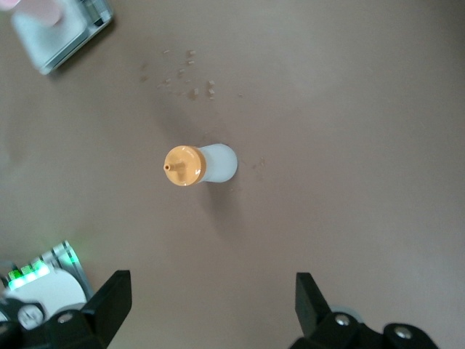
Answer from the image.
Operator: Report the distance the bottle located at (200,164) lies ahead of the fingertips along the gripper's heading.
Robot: 20.3 centimetres
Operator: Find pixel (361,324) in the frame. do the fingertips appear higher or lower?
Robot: higher
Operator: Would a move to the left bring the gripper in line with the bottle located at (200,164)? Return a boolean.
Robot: true
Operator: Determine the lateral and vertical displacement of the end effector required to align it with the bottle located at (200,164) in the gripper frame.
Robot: left by 3.1 centimetres; up by 5.1 centimetres
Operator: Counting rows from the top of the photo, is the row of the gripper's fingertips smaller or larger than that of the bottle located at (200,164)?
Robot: larger
